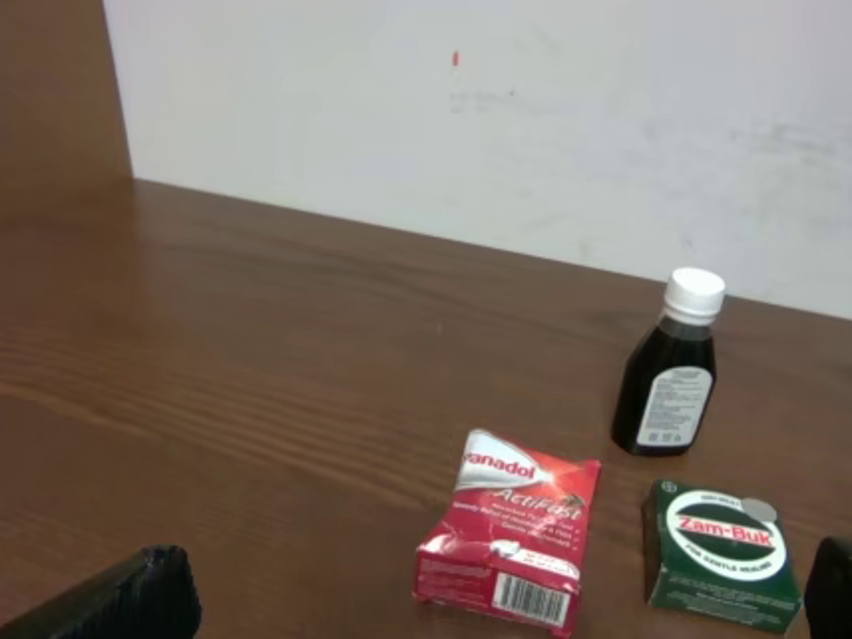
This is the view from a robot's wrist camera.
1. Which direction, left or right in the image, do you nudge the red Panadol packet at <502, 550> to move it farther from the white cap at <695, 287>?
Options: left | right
left
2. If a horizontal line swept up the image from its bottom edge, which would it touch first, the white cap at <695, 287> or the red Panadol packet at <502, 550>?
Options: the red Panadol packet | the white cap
the red Panadol packet
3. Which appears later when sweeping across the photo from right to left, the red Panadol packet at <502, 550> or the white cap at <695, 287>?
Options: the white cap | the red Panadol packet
the red Panadol packet
